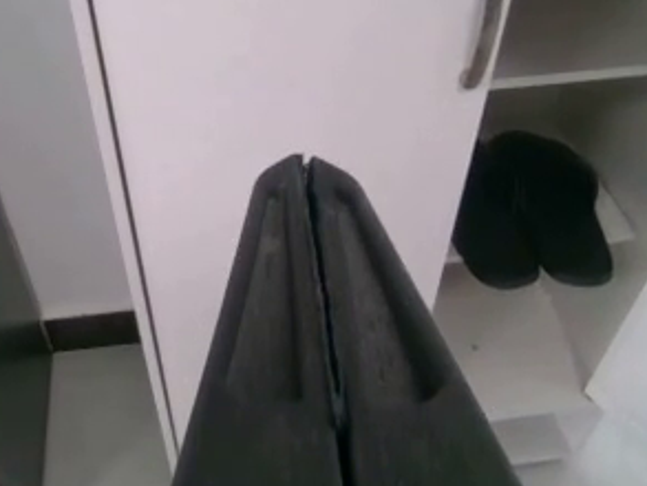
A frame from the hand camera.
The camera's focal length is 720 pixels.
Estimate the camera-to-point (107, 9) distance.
around 39.7 cm
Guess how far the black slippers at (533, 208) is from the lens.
around 79.5 cm
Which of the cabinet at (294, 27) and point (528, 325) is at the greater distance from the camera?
point (528, 325)
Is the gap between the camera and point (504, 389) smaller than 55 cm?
no
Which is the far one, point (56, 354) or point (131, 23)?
point (56, 354)
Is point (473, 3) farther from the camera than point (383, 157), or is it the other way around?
point (383, 157)
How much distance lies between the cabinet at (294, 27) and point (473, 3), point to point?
around 11.0 cm
